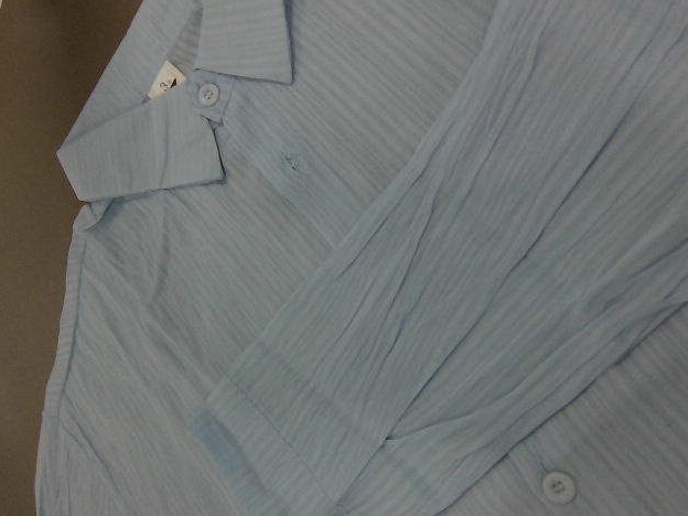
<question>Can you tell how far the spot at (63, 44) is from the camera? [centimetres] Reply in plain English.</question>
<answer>Estimated at 34.6 cm.</answer>
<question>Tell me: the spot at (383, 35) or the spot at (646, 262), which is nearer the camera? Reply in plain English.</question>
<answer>The spot at (646, 262), by the look of it.</answer>
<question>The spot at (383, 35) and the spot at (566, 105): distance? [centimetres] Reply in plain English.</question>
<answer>Around 9.0 cm, point to point.</answer>
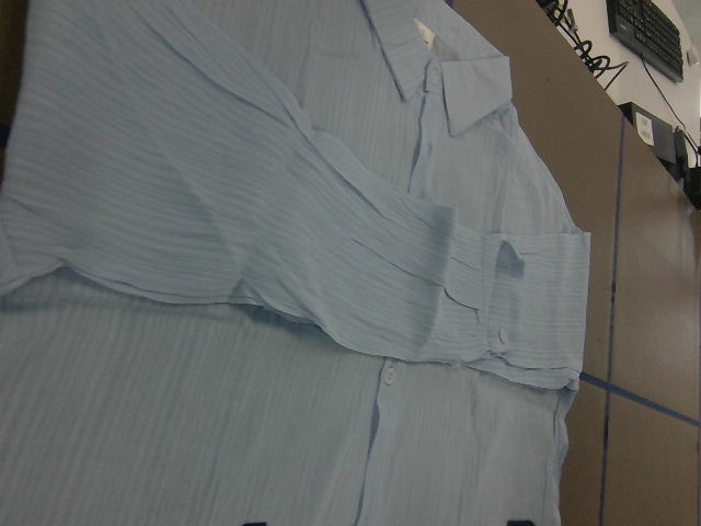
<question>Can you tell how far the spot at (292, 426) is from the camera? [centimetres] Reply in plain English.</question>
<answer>Estimated at 32.1 cm.</answer>
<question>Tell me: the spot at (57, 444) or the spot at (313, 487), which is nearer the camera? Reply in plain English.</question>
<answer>The spot at (57, 444), by the look of it.</answer>
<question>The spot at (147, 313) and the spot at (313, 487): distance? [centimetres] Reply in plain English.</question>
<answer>Around 15.7 cm, point to point.</answer>
